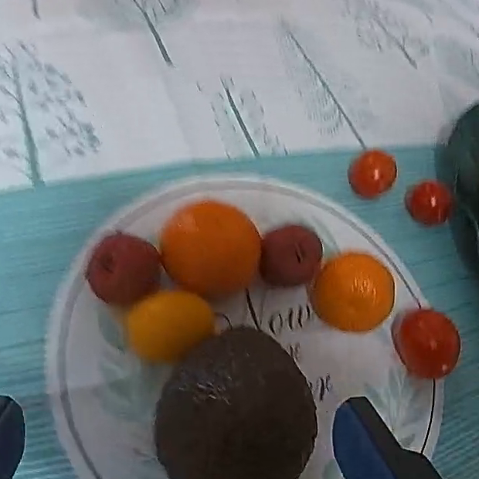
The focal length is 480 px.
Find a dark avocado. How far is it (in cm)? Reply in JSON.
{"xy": [236, 417], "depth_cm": 15.2}
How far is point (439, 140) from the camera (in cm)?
30.7
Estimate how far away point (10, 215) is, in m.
0.233
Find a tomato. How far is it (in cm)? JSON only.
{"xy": [428, 344], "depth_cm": 20.8}
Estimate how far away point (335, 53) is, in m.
0.332
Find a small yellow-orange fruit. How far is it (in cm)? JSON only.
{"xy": [168, 324], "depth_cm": 19.1}
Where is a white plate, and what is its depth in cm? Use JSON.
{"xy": [110, 436], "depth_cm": 19.4}
